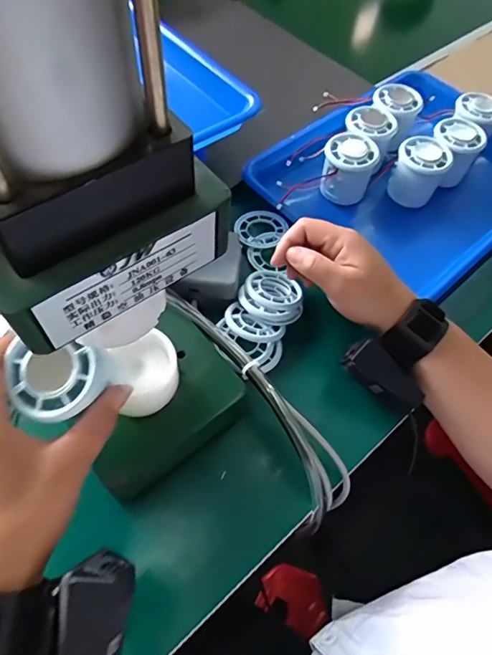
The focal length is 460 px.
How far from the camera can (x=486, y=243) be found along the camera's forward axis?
59.0cm

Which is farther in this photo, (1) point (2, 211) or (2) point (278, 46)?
(2) point (278, 46)

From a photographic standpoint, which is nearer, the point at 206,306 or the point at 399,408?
the point at 399,408

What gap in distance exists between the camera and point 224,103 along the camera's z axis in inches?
19.02

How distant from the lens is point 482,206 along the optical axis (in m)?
0.588

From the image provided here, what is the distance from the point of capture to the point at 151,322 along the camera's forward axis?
250mm

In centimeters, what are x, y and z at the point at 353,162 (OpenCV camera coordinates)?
(11.4, -17.4, 48.2)

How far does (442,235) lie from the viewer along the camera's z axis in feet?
1.926

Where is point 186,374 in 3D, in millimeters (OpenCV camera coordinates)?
(-47, 37, 362)

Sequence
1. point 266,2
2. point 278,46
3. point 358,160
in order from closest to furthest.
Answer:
point 358,160
point 278,46
point 266,2

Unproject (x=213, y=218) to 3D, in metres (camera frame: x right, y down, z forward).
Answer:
(-0.013, -0.043, 0.182)

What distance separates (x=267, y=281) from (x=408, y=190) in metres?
0.204

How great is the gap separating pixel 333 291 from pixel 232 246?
0.127 metres

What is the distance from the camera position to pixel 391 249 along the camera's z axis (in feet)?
1.983

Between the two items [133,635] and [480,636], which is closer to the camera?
[480,636]

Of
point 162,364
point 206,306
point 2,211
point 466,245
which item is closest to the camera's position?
point 2,211

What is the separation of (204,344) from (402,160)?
0.311 metres

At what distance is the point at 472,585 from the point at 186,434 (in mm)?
230

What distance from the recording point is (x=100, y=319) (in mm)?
181

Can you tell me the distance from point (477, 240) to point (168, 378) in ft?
1.509

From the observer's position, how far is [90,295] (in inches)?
6.55

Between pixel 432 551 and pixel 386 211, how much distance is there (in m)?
0.418

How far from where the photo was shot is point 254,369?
361 millimetres
